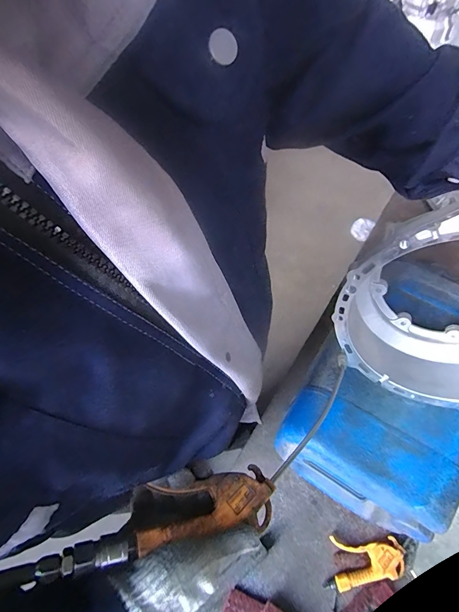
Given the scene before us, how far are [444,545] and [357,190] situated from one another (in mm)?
1565

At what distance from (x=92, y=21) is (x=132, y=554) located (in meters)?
0.33

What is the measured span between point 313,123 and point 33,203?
0.29 metres

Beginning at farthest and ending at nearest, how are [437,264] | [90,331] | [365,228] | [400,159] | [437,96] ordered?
[365,228]
[437,264]
[400,159]
[437,96]
[90,331]

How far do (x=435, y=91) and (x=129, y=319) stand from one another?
329mm

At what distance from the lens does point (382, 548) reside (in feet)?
2.18

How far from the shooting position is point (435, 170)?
345 millimetres

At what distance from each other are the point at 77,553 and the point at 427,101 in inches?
18.36

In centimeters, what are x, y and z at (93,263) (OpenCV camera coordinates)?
(-5.6, -1.7, 14.3)

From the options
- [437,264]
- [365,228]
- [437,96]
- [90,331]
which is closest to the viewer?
[90,331]

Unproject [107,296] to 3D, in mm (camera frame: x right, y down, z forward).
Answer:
(-52, -4, 149)

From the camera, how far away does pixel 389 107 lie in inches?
12.65

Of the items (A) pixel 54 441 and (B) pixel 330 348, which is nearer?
(A) pixel 54 441

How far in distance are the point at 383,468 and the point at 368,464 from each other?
2.2 cm

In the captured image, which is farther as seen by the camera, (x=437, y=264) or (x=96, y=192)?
(x=437, y=264)

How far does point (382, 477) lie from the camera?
528mm

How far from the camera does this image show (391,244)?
0.44m

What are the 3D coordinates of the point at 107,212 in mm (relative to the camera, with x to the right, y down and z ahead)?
(-44, -34, 129)

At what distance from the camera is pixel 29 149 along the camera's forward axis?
11.5cm

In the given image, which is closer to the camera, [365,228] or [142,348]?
[142,348]

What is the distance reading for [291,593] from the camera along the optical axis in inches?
25.50

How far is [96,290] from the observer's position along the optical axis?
5.74 inches

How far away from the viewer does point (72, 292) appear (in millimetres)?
141
